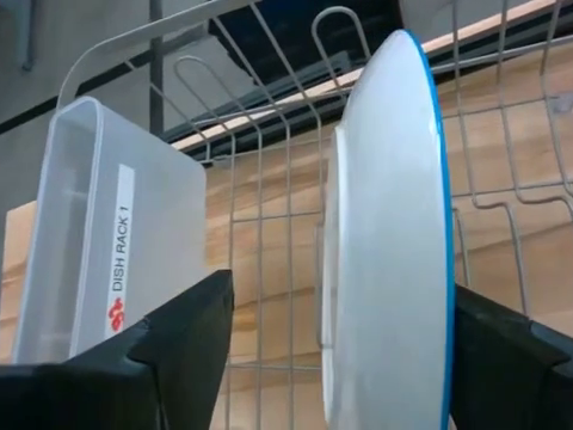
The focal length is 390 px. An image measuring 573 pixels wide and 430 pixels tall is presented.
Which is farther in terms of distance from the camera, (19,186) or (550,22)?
(19,186)

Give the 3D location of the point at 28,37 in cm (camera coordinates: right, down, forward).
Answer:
(-143.5, -98.4, 214.2)

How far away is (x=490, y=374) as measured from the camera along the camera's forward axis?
70 mm

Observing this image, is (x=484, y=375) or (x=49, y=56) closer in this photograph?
(x=484, y=375)

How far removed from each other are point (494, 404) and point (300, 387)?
250 mm

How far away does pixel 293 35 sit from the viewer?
1.146 m

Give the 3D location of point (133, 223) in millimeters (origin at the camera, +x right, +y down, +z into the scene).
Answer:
(-98, 6, 248)

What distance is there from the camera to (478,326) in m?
0.074

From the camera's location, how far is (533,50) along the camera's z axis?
28.0 cm

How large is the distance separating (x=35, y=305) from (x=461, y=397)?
9.69 inches

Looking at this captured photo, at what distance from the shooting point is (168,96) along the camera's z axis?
5.313 feet

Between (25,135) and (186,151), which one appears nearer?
(186,151)

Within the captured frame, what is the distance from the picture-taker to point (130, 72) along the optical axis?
5.790 feet

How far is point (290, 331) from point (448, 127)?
0.665 ft

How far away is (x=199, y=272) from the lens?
0.305 m

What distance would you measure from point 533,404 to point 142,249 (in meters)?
0.233

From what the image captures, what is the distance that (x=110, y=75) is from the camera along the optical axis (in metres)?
1.821
